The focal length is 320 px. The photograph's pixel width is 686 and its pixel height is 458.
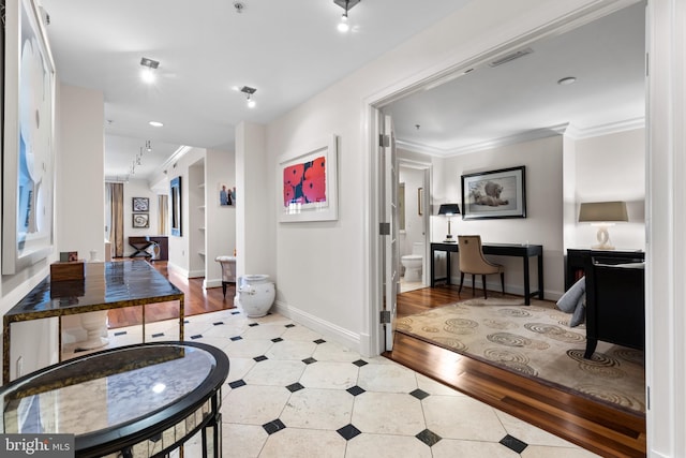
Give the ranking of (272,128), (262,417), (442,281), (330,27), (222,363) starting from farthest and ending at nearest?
(442,281)
(272,128)
(330,27)
(262,417)
(222,363)

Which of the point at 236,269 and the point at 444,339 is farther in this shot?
the point at 236,269

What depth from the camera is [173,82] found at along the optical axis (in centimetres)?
285

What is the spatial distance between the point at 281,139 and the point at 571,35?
276 centimetres

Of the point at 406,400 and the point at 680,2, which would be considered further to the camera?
the point at 406,400

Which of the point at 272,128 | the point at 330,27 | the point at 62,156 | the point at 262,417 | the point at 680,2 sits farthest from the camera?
the point at 272,128

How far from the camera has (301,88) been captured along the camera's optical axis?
9.90 ft

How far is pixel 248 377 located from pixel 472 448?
1.46m

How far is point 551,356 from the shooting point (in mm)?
2564

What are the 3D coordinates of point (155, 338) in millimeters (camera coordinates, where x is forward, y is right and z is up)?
(3043, -1757, -1027)

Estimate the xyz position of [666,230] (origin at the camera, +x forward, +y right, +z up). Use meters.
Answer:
(1.25, 1.25, 0.00)

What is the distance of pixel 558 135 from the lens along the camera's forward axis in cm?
436

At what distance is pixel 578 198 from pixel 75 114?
19.5ft

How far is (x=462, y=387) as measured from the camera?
2.09 metres

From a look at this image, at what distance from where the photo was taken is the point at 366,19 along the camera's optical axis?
2037mm

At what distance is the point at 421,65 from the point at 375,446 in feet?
7.35

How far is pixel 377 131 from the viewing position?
255 centimetres

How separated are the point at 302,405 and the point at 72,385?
129 cm

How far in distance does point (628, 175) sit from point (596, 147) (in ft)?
1.76

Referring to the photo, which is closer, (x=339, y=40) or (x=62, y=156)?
(x=339, y=40)

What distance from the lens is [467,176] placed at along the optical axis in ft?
17.7

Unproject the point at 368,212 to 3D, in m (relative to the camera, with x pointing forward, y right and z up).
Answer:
(2.56, 0.20, 0.13)

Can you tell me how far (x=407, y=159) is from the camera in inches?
202
